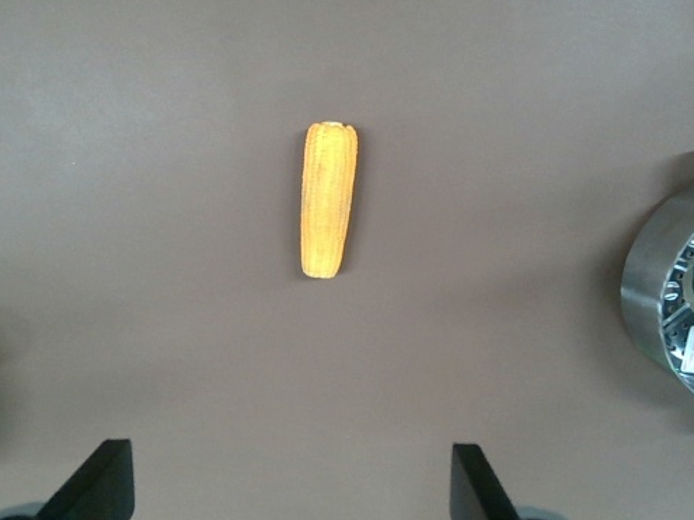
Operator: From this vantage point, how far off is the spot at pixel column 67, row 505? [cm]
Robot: 11.5 centimeters
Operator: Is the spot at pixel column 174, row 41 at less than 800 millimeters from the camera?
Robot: yes
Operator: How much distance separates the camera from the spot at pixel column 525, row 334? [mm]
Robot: 613 millimeters
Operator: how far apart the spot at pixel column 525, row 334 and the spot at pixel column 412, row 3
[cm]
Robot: 37.0 centimeters
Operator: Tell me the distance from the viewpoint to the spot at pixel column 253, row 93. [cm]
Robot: 54.6 centimeters
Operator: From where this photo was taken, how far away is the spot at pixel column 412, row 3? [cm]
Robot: 52.8 centimeters
